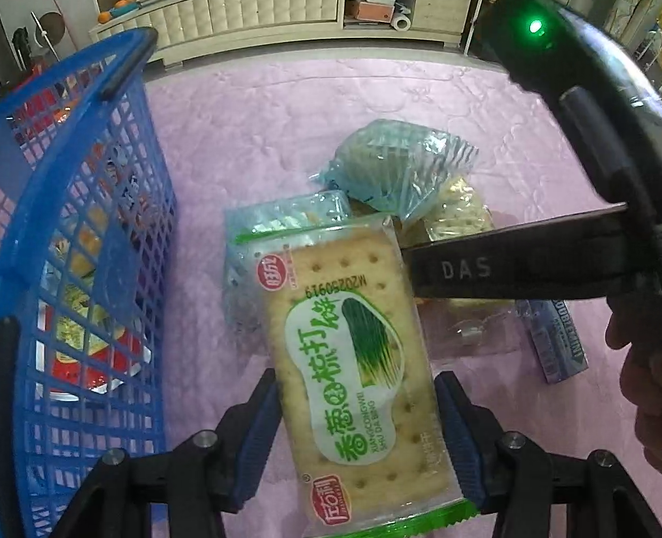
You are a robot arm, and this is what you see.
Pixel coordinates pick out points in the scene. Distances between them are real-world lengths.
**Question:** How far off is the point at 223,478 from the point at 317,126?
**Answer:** 229 mm.

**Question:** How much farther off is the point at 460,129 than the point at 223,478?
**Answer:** 175 mm.

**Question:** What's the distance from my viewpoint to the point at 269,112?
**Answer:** 240 mm.

